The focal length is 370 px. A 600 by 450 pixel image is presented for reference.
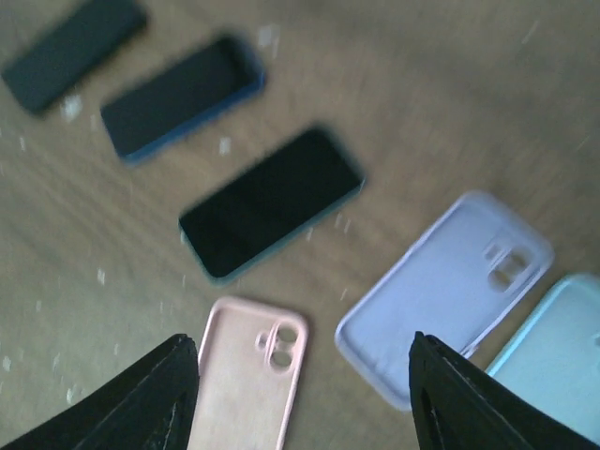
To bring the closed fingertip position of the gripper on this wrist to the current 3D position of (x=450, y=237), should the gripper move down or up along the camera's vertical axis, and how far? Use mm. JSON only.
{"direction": "up", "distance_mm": 25}

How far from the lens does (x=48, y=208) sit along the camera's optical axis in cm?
32.5

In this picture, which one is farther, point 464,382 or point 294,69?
point 294,69

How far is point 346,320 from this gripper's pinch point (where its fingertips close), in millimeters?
178

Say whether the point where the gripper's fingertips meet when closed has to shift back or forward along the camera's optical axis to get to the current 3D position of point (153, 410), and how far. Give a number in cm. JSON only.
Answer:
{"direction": "back", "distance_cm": 2.8}

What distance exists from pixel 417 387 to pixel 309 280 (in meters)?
0.195

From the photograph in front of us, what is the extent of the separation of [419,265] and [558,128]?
0.154 meters

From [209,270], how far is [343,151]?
0.142 meters

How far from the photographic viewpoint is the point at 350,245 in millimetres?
284

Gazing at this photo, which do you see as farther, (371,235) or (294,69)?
(294,69)

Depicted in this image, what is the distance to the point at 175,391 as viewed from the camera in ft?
0.257

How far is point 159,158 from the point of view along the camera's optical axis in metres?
0.320

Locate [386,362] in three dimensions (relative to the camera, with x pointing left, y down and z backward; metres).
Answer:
(-0.063, 0.098, -0.259)

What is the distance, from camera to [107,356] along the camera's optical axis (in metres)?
0.291

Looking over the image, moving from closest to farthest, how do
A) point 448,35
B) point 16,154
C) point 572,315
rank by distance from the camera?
point 572,315 < point 448,35 < point 16,154

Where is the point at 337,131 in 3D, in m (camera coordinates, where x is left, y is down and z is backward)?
(-0.032, -0.077, -0.304)

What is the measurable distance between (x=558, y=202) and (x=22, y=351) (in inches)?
17.39

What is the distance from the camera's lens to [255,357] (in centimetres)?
27.5

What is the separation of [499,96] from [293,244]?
204 mm

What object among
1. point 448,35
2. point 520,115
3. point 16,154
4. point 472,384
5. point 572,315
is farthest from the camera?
point 16,154

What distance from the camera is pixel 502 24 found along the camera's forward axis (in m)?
0.305

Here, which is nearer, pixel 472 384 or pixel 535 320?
pixel 472 384

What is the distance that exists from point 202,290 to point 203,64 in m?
0.199

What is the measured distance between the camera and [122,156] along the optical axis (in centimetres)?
31.9

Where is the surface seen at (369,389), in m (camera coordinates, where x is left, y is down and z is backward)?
(-0.051, 0.118, -0.261)

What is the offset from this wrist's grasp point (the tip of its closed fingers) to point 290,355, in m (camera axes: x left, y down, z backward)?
(0.008, 0.063, -0.177)

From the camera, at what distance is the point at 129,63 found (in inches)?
13.60
